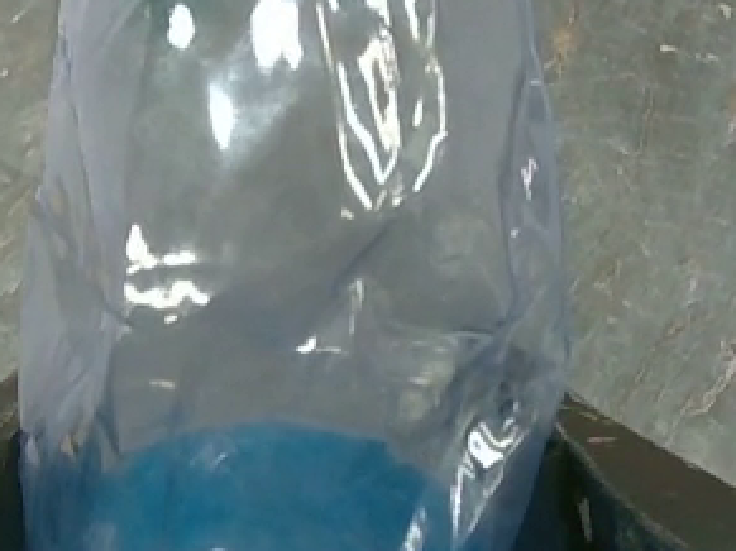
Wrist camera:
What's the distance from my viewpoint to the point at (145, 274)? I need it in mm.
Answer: Around 80 millimetres.
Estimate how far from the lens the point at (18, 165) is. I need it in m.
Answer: I'd say 0.533 metres.
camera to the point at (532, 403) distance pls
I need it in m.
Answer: The camera is 0.093 metres from the point at (532, 403).
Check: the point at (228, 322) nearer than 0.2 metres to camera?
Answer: yep
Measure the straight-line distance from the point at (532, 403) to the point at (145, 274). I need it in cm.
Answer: It's about 3.7 centimetres.
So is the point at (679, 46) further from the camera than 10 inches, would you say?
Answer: yep
